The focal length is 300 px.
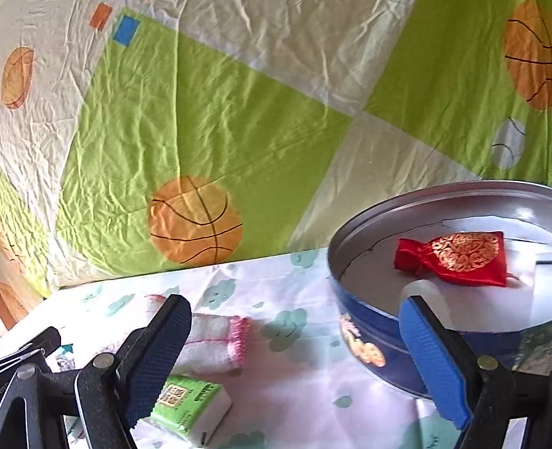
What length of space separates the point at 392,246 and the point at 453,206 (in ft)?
0.33

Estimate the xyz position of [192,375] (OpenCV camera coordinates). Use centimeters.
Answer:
(-7.5, 13.2, 23.5)

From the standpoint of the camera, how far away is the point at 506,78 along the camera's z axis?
278 millimetres

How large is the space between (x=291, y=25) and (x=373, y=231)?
0.26 metres

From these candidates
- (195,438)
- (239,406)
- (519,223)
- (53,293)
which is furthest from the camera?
(53,293)

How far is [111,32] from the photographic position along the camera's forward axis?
318 mm

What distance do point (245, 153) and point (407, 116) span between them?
20.7 centimetres

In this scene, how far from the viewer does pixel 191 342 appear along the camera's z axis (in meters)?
0.23

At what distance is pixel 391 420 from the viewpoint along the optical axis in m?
0.15

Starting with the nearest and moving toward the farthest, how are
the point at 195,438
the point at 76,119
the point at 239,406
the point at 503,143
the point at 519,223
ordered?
the point at 195,438
the point at 239,406
the point at 519,223
the point at 503,143
the point at 76,119

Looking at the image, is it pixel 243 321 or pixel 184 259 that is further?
pixel 184 259

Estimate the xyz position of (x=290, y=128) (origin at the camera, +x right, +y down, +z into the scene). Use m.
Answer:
(0.017, -0.113, 0.344)

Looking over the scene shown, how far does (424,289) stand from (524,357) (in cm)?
11.2

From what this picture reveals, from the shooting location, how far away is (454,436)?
0.399 ft

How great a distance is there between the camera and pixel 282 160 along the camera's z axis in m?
0.36

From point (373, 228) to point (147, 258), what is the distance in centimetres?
34.7

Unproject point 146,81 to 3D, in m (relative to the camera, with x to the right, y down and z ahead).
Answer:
(-0.174, -0.185, 0.340)

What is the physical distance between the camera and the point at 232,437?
0.568 feet

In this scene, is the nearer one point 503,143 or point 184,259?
point 503,143

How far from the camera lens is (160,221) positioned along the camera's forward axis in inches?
16.48

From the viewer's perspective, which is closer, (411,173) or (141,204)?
(411,173)

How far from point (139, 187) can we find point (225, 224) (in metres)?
0.14

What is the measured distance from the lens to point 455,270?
23.6 cm
